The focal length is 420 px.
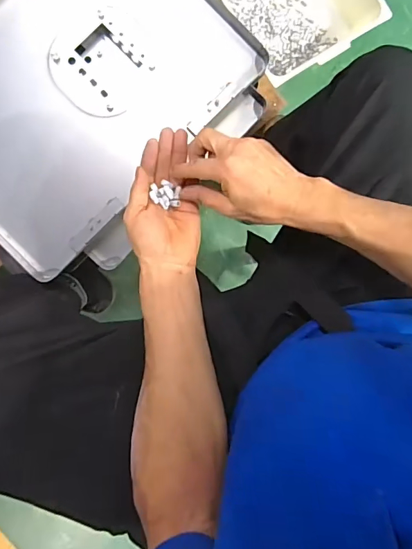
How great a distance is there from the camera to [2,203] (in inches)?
23.02

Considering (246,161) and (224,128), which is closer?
(246,161)

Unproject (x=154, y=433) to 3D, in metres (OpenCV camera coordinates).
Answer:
(-0.047, 0.134, 0.403)

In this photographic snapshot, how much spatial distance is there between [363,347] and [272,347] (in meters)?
0.099

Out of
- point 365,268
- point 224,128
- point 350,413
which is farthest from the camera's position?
point 224,128

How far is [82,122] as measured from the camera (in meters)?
0.572

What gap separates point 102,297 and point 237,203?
1.325 ft

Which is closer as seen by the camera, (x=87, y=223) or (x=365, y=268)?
(x=365, y=268)

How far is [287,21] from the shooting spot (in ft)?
2.883

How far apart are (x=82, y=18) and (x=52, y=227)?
1.004 ft

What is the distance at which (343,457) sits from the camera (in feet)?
1.046

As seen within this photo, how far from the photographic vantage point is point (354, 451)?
31.8 centimetres

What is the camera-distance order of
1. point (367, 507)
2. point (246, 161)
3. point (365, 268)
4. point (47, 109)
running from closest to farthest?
point (367, 507), point (246, 161), point (365, 268), point (47, 109)

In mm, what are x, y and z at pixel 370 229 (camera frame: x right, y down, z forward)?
(150, -45, 398)

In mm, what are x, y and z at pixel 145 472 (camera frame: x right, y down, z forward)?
(-54, 162, 396)

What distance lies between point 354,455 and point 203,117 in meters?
0.445

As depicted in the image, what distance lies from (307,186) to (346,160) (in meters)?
0.115

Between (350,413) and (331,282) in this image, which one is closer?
(350,413)

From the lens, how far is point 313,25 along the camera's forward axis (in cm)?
88.6

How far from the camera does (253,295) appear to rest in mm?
514

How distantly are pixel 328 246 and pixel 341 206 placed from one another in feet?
0.261

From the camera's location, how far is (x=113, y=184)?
0.589 metres

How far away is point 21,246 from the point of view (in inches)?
23.71
